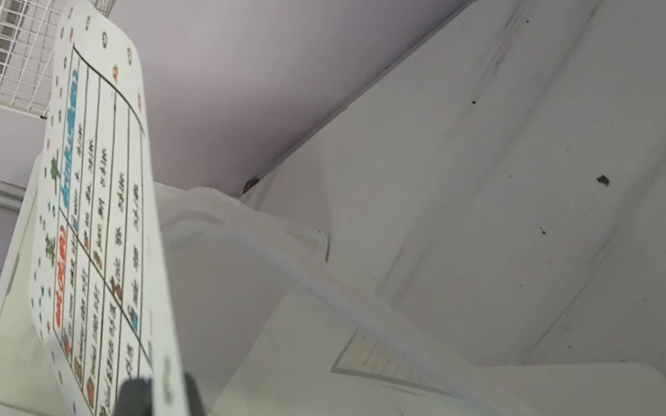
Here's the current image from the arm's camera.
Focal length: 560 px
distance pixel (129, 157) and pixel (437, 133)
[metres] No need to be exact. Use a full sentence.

The estimated distance from pixel (437, 133) to pixel (129, 157) is 0.45 m.

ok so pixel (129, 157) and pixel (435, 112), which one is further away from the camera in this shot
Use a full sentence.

Of the two, pixel (129, 157) and pixel (435, 112), the farther is pixel (435, 112).

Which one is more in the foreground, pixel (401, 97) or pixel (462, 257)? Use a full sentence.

In this photo, of pixel (401, 97) and pixel (462, 257), the one closer to the camera is pixel (462, 257).

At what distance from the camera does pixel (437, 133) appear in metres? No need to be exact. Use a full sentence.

The range from the camera to pixel (437, 133) is 0.53 m.

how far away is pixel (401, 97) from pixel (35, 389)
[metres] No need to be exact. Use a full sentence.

The Euclidean distance from pixel (35, 389) to pixel (401, 97) measures 0.43 m.

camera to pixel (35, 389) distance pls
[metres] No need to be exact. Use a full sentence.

Pixel (35, 389) appears at a camera distance of 0.49 m.

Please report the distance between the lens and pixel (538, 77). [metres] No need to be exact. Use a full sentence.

The distance from the camera to pixel (538, 77) comes out to 0.47 m.

